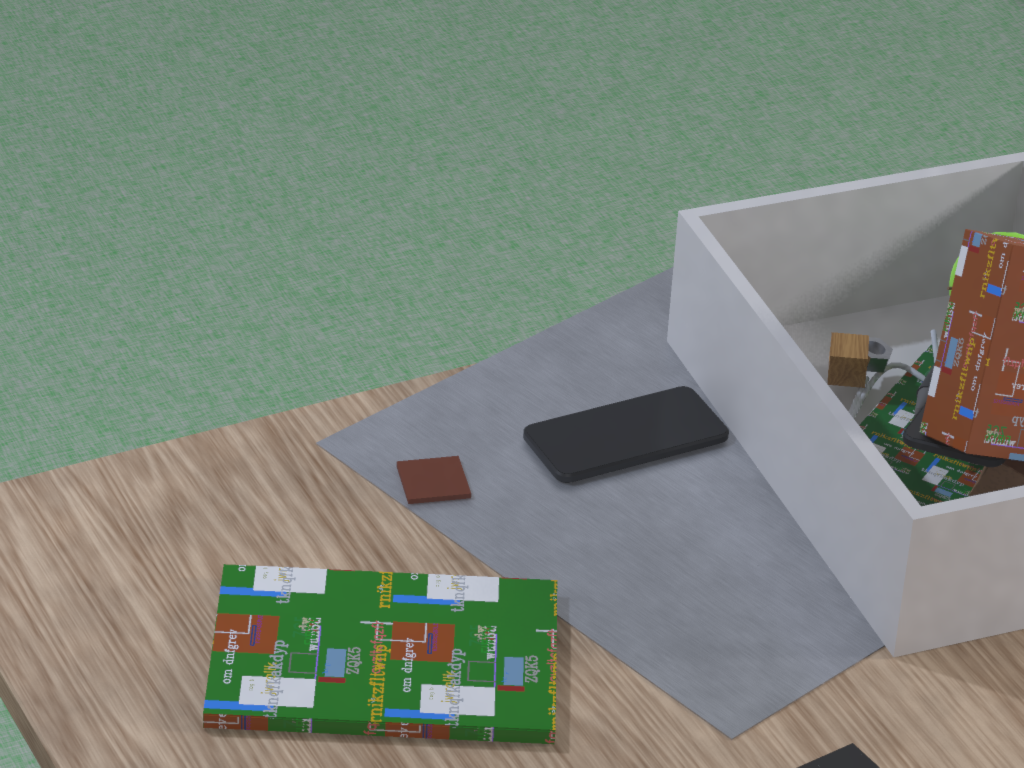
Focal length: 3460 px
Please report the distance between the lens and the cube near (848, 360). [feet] 8.5
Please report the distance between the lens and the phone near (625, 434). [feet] 8.4
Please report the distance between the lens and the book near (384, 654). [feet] 7.7
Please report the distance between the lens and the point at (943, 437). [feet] 7.9
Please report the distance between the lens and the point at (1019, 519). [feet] 7.7
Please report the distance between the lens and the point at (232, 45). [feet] 15.4
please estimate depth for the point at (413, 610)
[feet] 7.8
